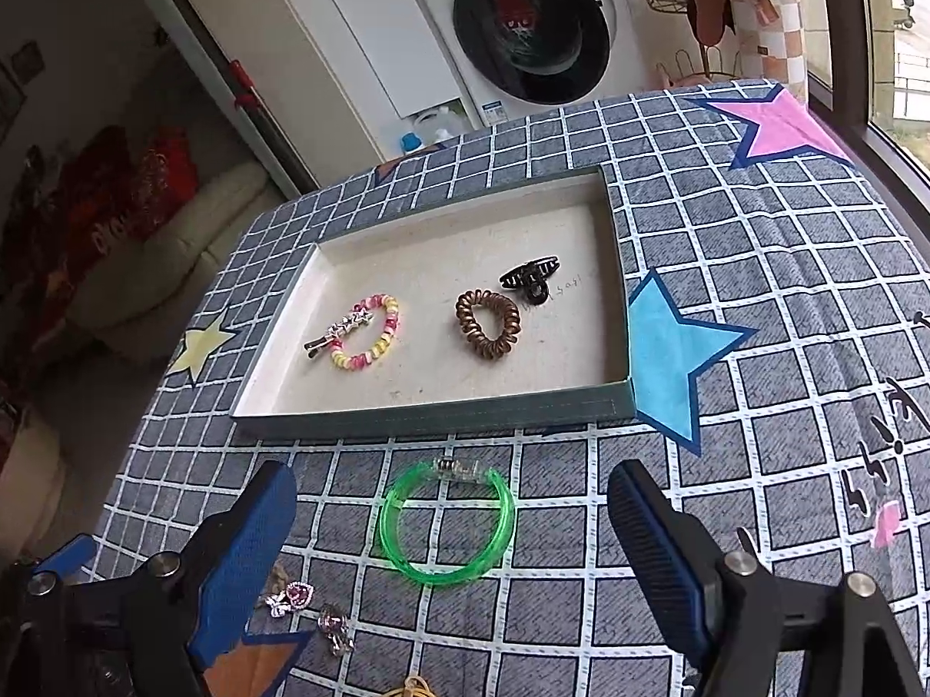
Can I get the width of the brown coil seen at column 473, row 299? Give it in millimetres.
Around 40 mm, I'd say.
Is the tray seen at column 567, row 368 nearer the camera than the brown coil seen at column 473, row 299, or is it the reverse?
The tray is closer to the camera.
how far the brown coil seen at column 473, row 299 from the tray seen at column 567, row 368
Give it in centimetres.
Roughly 8.7 cm in a straight line.
